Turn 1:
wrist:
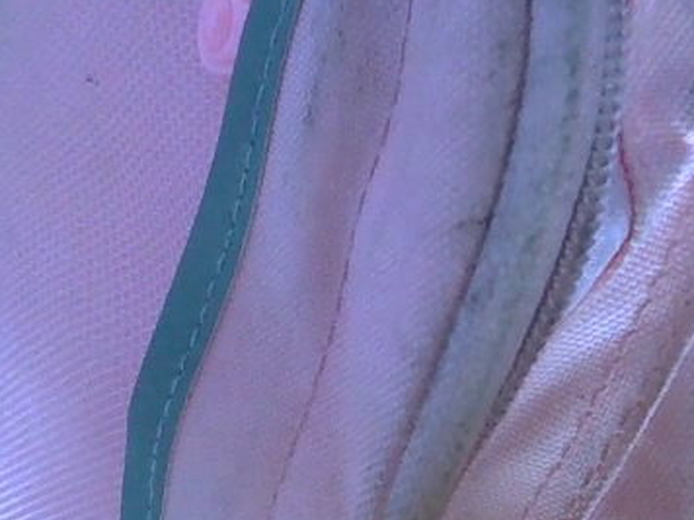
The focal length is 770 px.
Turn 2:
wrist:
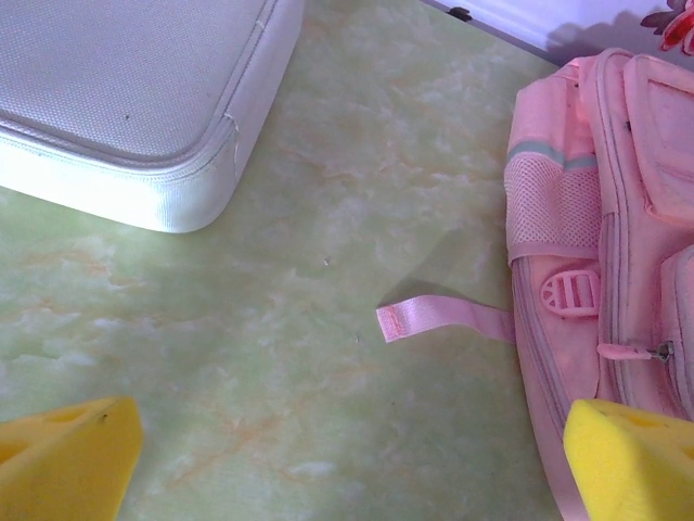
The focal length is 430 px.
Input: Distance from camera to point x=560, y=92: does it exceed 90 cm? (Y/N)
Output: N.
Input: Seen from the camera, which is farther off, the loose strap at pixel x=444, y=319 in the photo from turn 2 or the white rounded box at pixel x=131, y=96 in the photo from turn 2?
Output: loose strap
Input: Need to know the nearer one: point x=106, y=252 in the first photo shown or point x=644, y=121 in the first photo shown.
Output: point x=644, y=121 in the first photo shown
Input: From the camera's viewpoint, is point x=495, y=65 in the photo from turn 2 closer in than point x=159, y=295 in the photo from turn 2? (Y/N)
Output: N.
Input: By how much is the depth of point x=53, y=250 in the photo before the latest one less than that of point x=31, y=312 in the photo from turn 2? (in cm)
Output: 8.3
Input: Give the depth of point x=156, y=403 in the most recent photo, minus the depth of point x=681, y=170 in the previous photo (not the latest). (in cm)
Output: 13.8
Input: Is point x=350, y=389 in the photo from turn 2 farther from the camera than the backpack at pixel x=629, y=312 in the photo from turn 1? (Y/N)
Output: Y.
